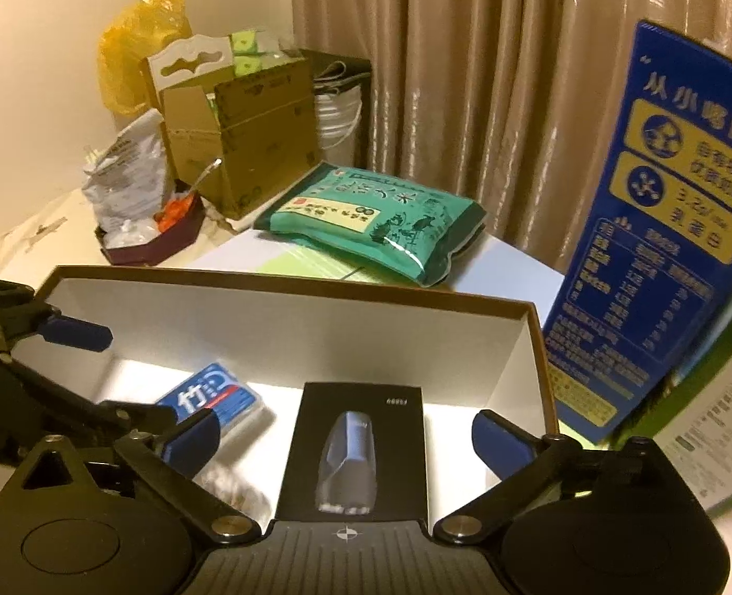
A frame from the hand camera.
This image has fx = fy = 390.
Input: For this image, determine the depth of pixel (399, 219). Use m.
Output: about 0.377 m
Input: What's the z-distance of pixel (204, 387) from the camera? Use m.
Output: about 0.256 m
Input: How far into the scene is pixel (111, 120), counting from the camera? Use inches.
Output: about 46.0 in
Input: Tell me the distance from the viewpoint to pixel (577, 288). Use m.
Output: about 0.213 m
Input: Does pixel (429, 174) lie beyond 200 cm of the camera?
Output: no
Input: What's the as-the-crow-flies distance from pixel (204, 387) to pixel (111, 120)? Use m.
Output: about 1.470 m
